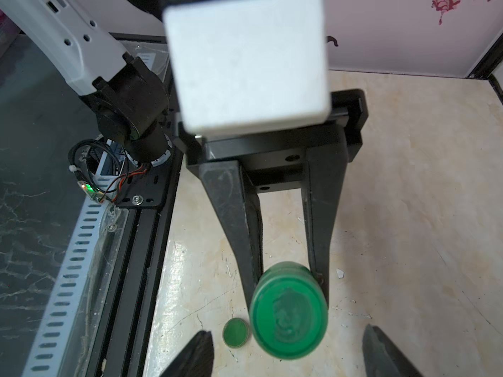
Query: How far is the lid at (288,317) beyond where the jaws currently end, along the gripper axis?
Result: 0.5 centimeters
